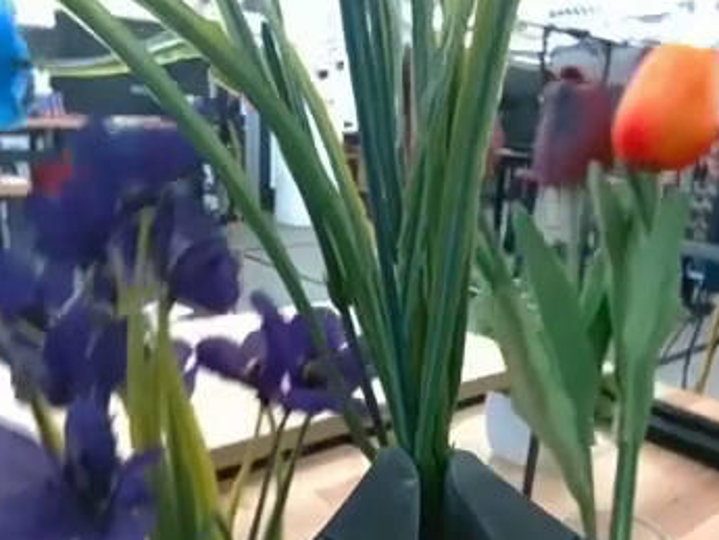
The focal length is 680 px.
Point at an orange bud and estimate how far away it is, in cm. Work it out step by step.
Position in the image: (667, 113)
Opposite edges: (666, 44), (666, 169)
Apparent size = 169 - 44 = 125 px
True size ≈ 4.3 cm
Distance from the camera = focal length × true size / apparent size = 680 × 4.3 / 125 = 23.4 cm
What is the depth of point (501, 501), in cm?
8.5
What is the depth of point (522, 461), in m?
0.62
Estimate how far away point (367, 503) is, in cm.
8.4
